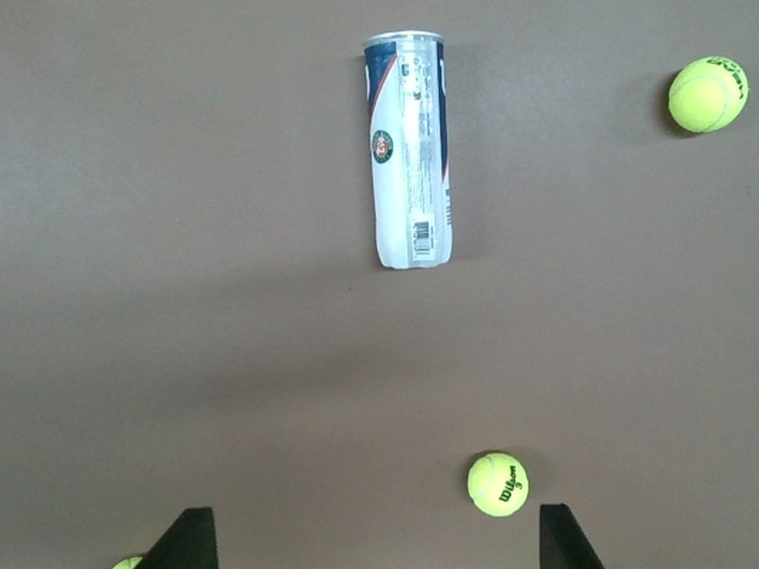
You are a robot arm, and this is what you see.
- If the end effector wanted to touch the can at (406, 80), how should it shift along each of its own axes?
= right: 7mm / up: 228mm / forward: 351mm
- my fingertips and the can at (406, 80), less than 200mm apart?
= no
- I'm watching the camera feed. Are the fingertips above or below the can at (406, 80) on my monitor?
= below
